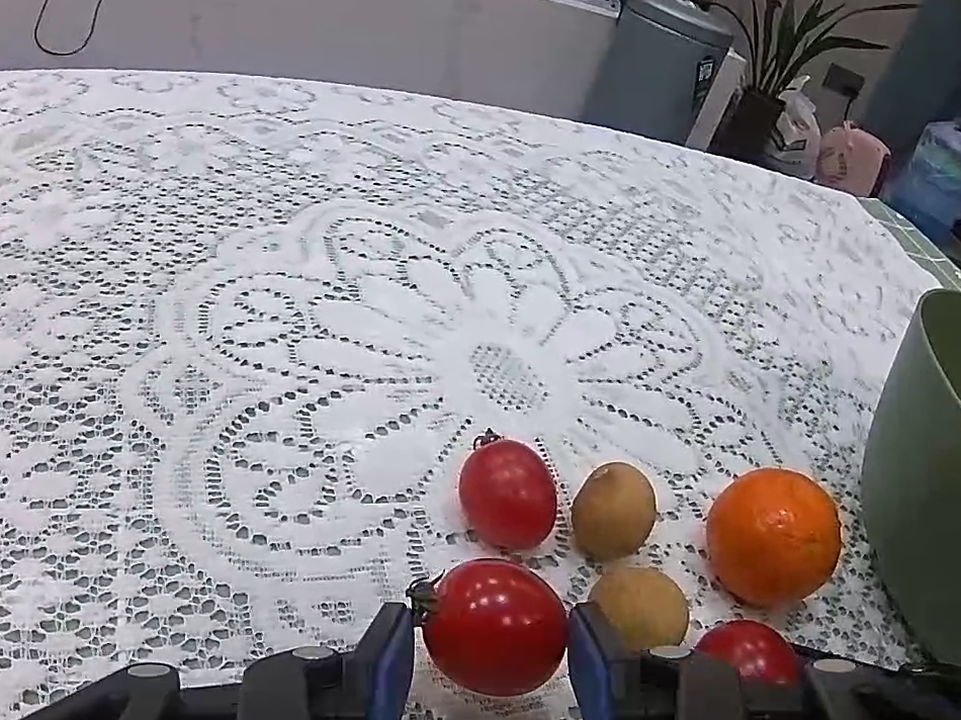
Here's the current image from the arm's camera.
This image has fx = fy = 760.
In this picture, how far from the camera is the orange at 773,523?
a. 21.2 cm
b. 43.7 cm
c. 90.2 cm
a
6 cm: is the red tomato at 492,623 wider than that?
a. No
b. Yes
a
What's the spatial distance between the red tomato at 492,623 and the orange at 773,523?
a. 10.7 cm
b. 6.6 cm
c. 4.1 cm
a
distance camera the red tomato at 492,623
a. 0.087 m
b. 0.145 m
b
